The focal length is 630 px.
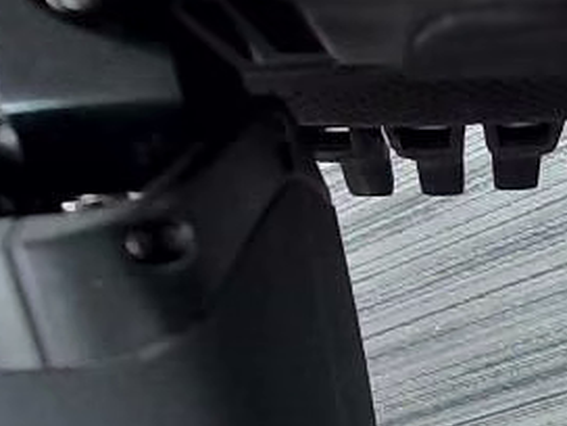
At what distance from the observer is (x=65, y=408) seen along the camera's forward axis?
0.05 metres

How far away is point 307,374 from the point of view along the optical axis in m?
0.06

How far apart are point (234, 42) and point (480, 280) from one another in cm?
58.9

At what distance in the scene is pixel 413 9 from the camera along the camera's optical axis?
2.04 inches

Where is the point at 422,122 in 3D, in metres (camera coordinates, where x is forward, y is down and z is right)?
(0.073, -0.011, 0.016)

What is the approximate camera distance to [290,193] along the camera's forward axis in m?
0.07

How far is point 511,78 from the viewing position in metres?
0.06

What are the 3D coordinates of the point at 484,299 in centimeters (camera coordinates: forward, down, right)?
(60.3, 8.5, 19.8)

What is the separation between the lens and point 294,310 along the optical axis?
0.06 meters

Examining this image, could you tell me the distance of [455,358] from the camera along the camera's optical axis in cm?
61.1

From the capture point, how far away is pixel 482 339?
1.960ft

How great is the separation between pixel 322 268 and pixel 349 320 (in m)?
0.01

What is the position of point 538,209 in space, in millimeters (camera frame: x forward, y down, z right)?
(586, -6, 246)

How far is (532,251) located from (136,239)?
58.8 cm

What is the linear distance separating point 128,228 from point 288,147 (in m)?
0.02

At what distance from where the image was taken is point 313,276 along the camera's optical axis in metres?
0.07

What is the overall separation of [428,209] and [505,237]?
90 millimetres
